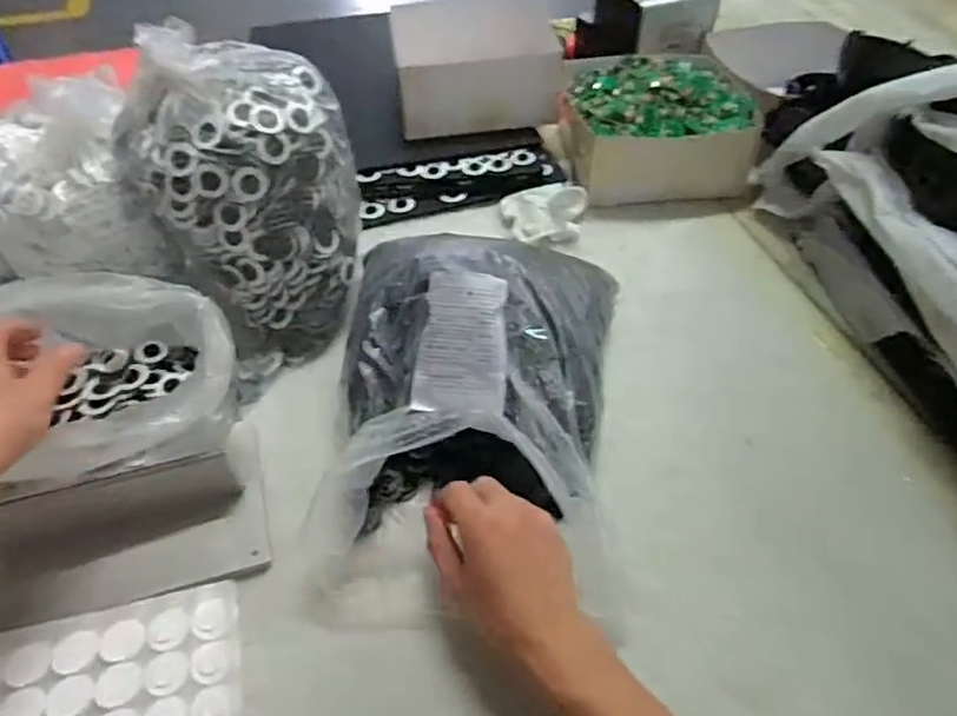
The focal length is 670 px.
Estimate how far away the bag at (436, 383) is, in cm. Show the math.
Edge pixels: (415, 235), (415, 626)
Actual size ≈ 30.8 cm
Size in the image = 626 − 235 = 391 px
Depth = focal length × actual size ÷ size in the image = 670 × 30.8 ÷ 391 = 52.8 cm
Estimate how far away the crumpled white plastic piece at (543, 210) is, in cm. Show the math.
Edge pixels: (498, 206), (587, 206)
Actual size ≈ 10.3 cm
Size in the image = 587 − 498 = 89 px
Depth = focal length × actual size ÷ size in the image = 670 × 10.3 ÷ 89 = 77.5 cm
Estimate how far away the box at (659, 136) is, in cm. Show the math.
Edge pixels: (559, 130), (761, 130)
Actual size ≈ 25.9 cm
Size in the image = 761 − 559 = 202 px
Depth = focal length × actual size ÷ size in the image = 670 × 25.9 ÷ 202 = 85.9 cm
